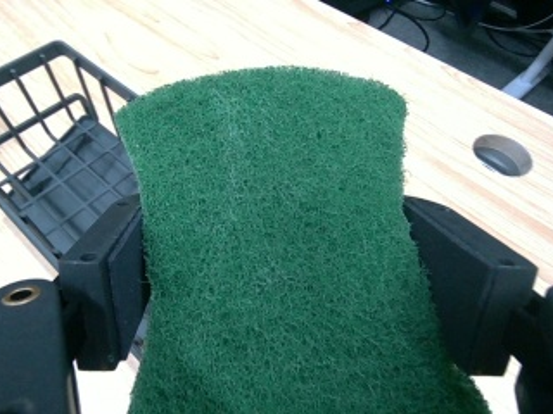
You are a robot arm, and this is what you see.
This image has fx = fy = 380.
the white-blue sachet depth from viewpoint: no white-blue sachet in view
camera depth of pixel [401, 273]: 80 millimeters
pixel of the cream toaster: cream toaster not found
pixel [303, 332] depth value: 73 millimeters
